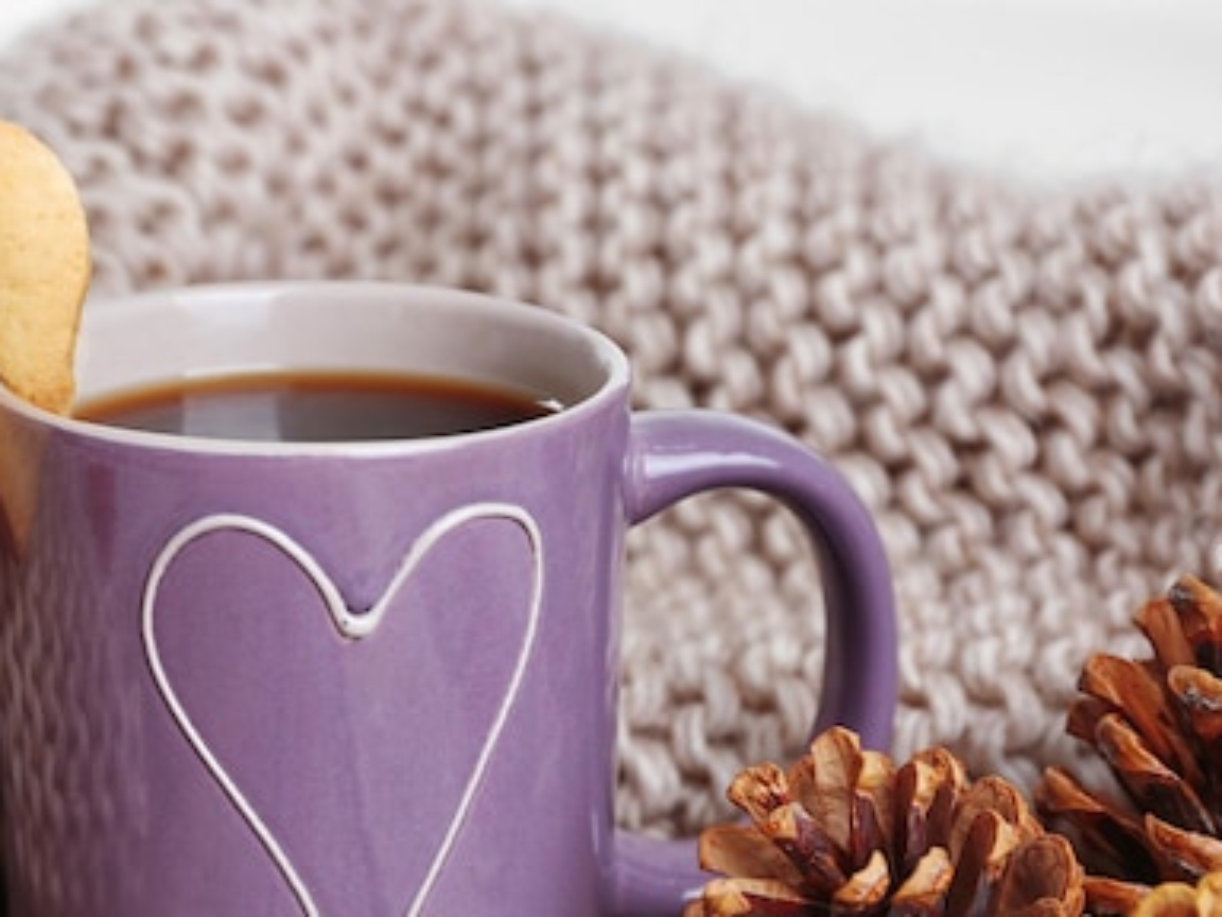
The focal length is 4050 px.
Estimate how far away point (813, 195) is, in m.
0.608
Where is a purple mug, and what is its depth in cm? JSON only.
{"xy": [345, 724], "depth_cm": 49.0}
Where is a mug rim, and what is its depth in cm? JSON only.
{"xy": [351, 297], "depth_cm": 54.5}
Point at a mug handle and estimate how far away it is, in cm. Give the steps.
Location: (841, 577)
Edge pixels: (676, 915), (784, 437)
Size in pixels = √((784 - 676)² + (915 - 437)²) = 490 px
Actual size ≈ 6.5 cm
Distance from the camera = focal length · actual size / size in pixels = 4050 · 6.5 / 490 = 53.7 cm
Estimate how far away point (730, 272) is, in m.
0.605
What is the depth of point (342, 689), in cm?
48.9
